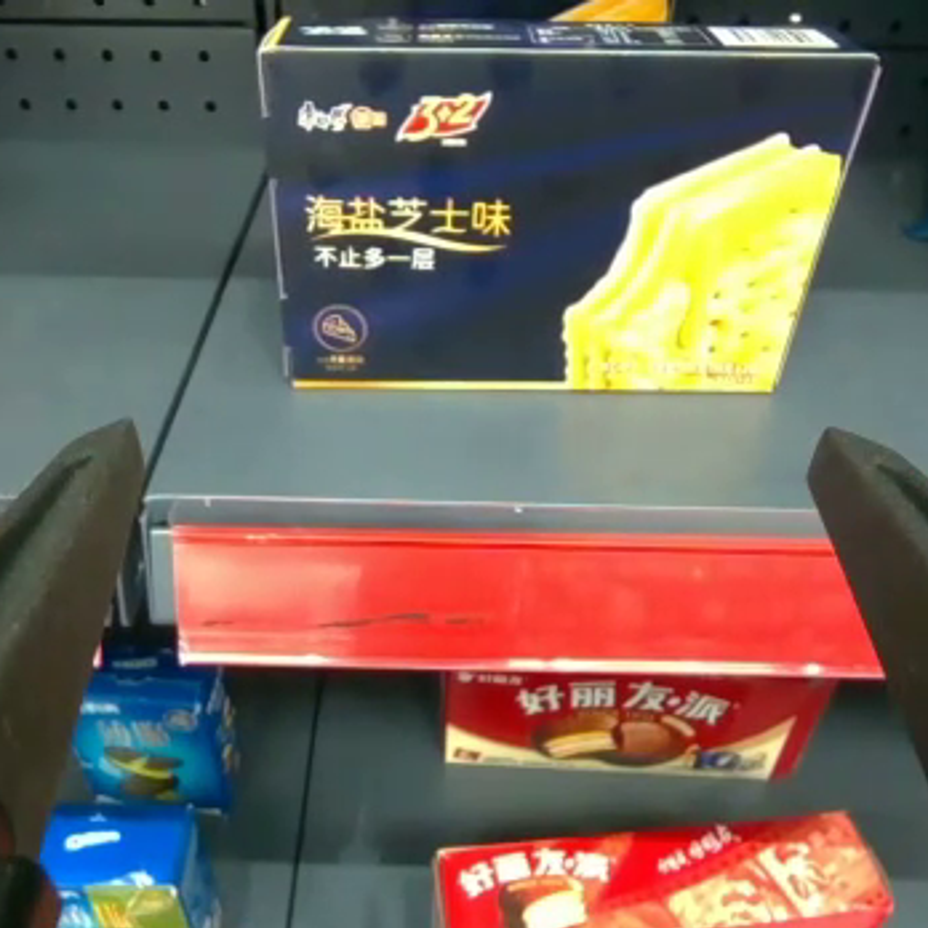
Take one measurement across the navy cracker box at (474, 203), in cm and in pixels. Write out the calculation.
Real size ~ 16.5 cm
Opposite edges: (273, 201), (831, 209)
Size in pixels = sqrt((831 - 273)**2 + (209 - 201)**2) = 558 px
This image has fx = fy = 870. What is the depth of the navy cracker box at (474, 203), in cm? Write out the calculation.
Depth = focal length * real size / size in pixels = 870 * 16.5 / 558 = 25.7 cm
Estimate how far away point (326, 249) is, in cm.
26.4
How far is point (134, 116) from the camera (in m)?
0.47
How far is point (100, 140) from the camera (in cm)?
47.9
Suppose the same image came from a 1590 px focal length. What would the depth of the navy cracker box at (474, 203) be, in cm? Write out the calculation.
Depth = focal length * real size / size in pixels = 1590 * 16.5 / 558 = 47.0 cm
